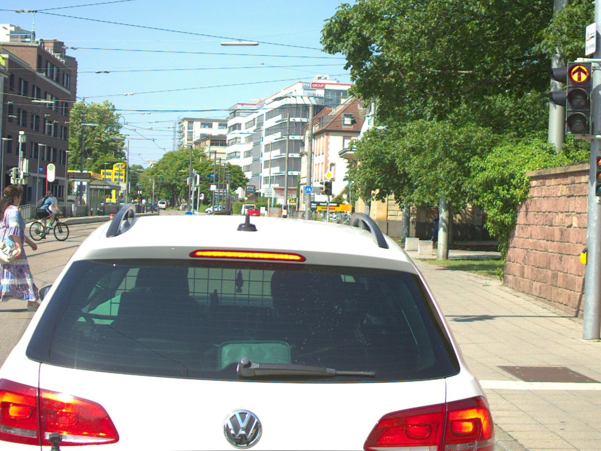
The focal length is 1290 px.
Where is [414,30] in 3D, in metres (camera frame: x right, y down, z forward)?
(2.24, -3.81, 25.38)

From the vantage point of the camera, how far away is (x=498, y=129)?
3814 centimetres

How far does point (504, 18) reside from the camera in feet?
91.9

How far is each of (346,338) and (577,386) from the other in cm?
745

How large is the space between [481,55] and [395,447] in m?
23.2

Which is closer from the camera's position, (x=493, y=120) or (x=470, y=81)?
(x=470, y=81)

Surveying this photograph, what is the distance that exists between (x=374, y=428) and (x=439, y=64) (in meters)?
22.4

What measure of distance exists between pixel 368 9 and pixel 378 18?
33 cm

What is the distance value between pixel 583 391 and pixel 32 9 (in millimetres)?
19462

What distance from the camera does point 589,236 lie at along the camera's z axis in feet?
59.3

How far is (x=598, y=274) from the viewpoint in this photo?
57.3ft

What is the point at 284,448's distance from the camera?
365 centimetres

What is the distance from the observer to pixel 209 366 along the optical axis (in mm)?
3664

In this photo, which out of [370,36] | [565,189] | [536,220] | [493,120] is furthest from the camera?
[493,120]

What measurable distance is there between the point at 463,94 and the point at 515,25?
333 cm

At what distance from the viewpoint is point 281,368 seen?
3.83 meters

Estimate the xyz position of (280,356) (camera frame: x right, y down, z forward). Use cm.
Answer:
(-6, 37, 365)

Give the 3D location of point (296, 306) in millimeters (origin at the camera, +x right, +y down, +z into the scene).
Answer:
(-13, 235, 3749)

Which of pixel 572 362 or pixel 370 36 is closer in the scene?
pixel 572 362

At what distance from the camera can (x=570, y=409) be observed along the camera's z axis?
942 centimetres

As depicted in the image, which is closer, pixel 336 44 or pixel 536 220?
pixel 536 220

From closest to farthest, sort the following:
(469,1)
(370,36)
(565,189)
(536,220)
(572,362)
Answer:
(572,362)
(565,189)
(536,220)
(469,1)
(370,36)

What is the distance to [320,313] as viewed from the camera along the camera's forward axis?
12.9ft
